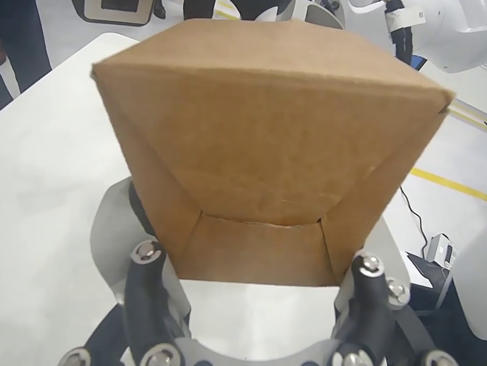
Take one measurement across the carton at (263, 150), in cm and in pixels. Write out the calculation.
Actual size ≈ 7.7 cm
Edges: (119, 143), (416, 159)
Apparent size = √((416 - 119)² + (159 - 143)²) = 297 px
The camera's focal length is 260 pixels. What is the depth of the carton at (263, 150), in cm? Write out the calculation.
Distance from the camera = focal length · actual size / apparent size = 260 · 7.7 / 297 = 6.7 cm
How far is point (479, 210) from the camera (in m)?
1.848
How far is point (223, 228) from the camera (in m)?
0.092
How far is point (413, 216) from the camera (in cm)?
156.2
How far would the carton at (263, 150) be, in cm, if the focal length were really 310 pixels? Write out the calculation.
Distance from the camera = focal length · actual size / apparent size = 310 · 7.7 / 297 = 8.0 cm
